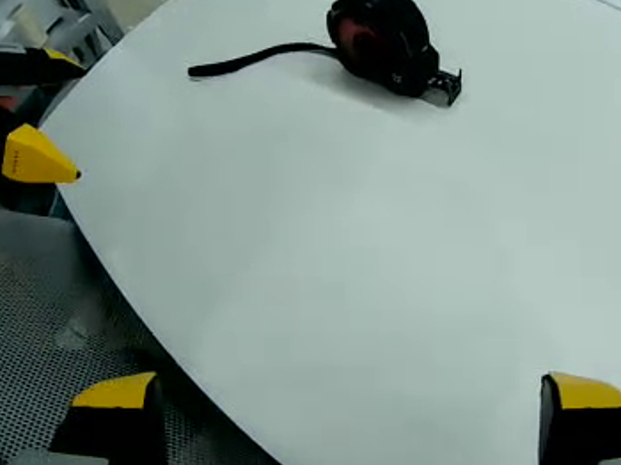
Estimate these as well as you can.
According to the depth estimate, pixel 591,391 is 77mm from the camera.
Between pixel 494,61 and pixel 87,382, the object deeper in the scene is pixel 494,61.
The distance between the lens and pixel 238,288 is 261mm.
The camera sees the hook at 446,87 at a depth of 270mm.
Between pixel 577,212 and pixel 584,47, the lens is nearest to pixel 577,212.
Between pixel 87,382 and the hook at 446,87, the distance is 367mm.
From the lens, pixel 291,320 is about 240mm away.
